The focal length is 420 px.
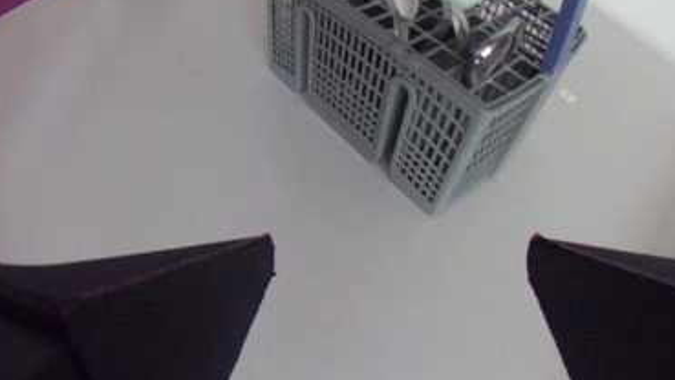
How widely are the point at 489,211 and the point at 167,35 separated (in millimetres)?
364

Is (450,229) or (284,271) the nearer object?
(284,271)

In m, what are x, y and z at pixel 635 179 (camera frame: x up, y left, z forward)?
(0.002, -0.289, 0.332)

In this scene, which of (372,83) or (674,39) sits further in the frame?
(674,39)

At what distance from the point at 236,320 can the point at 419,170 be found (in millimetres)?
212

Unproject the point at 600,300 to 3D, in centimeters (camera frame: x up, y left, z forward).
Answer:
(-2.3, -4.8, 6.5)

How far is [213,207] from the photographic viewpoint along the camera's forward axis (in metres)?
0.295

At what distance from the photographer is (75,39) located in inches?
15.48

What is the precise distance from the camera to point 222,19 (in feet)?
1.378

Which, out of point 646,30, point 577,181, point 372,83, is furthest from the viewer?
point 646,30

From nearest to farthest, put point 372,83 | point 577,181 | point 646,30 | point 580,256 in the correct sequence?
point 580,256
point 372,83
point 577,181
point 646,30

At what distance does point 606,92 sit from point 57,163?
22.64 inches

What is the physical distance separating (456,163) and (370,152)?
0.085 meters

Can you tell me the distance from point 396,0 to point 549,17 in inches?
5.09

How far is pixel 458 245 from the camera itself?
28.9 cm

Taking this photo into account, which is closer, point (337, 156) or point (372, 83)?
point (372, 83)

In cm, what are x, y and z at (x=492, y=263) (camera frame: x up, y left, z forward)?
(-5.5, -11.0, 28.2)

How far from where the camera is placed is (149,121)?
0.334 meters

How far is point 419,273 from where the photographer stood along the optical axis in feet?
0.906

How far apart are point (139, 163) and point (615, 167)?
0.430m

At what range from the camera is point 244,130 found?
13.21 inches

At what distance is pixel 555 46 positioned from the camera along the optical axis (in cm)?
20.8

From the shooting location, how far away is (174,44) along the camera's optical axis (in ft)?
1.285
